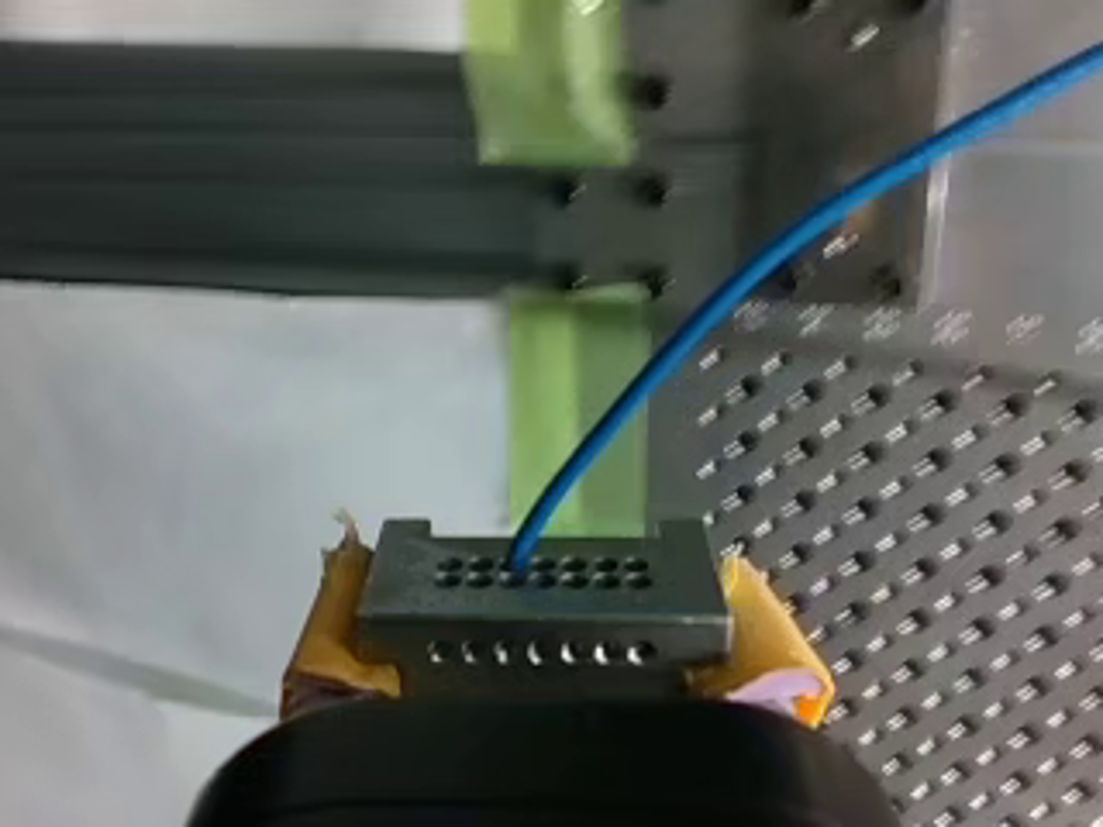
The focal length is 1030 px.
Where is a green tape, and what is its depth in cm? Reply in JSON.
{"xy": [546, 49], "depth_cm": 31.8}
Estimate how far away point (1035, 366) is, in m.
0.315
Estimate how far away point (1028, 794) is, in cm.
36.7
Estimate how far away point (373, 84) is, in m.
0.352
